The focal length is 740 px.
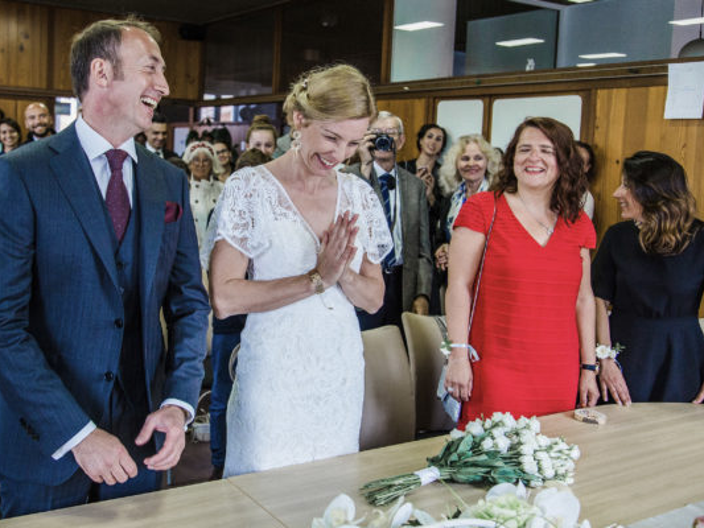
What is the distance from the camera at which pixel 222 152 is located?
623 centimetres

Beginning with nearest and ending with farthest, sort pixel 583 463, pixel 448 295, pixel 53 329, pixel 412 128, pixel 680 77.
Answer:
pixel 53 329, pixel 583 463, pixel 448 295, pixel 680 77, pixel 412 128

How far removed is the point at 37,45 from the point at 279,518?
29.8 feet

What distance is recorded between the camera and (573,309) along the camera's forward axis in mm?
2544

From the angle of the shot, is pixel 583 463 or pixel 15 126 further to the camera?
pixel 15 126

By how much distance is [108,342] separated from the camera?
159 centimetres

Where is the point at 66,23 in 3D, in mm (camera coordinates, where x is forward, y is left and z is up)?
(9325, 3575, 3021)

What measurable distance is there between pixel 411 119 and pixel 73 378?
18.2 feet

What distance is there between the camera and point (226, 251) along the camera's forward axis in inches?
79.3

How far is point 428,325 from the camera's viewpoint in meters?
2.76

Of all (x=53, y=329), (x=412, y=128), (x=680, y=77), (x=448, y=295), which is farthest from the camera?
(x=412, y=128)

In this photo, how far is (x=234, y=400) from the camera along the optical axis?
81.3 inches

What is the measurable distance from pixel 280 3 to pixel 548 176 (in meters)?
6.90

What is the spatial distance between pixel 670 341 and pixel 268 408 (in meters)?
1.72

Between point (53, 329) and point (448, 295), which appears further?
point (448, 295)

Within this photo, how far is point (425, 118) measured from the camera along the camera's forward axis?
6.59m

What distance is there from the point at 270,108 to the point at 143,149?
7.36 m

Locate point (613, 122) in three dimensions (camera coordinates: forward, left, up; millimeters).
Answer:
(5037, -1769, 960)

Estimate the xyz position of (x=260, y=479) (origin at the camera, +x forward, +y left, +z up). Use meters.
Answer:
(1.71, 0.21, -0.50)

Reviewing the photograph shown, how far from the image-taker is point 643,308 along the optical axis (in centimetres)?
293

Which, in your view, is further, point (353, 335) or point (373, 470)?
point (353, 335)

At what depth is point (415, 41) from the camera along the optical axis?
687 cm

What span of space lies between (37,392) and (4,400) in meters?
0.16
